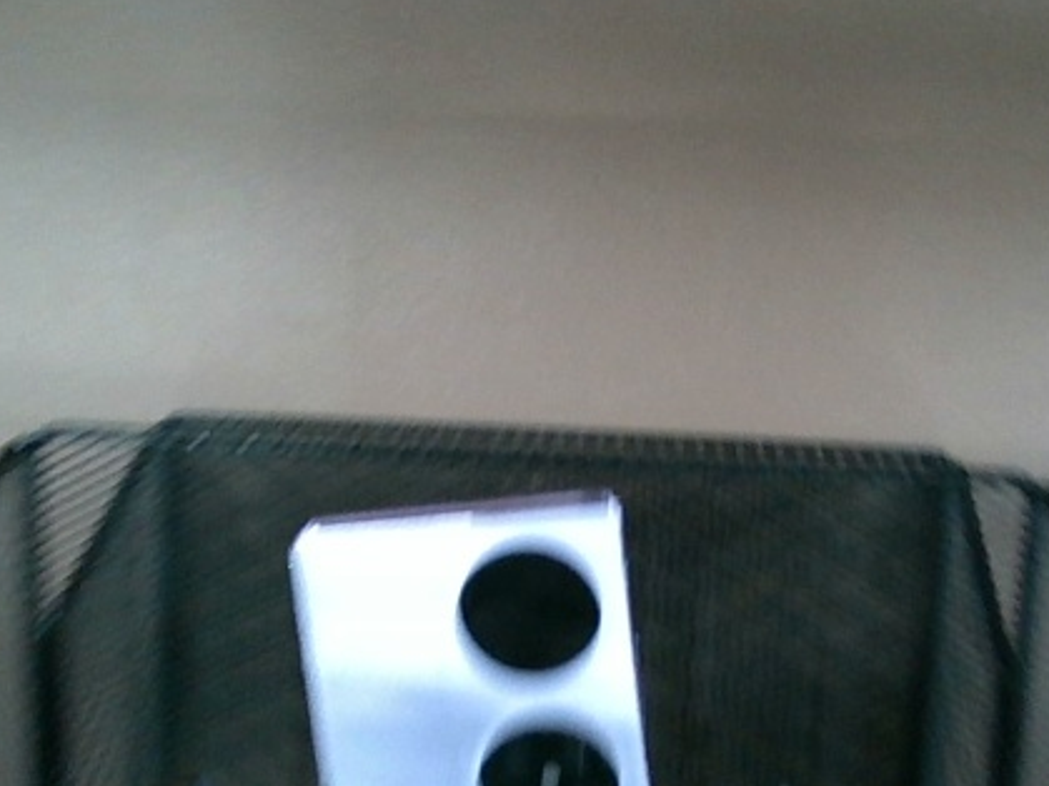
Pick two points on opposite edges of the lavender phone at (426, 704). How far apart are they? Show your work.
Actual size ~ 7.2 cm
Edge pixels: (312, 716), (636, 683)
Size in the image = sqrt((636 - 312)**2 + (716 - 683)**2) = 326 px
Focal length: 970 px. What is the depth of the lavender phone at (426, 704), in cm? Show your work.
Depth = focal length * actual size / size in the image = 970 * 7.2 / 326 = 21.4 cm
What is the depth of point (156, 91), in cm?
29.2
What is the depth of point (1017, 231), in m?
0.29
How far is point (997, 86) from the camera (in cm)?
28.5
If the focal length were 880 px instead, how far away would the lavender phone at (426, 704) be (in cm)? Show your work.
Depth = focal length * actual size / size in the image = 880 * 7.2 / 326 = 19.4 cm
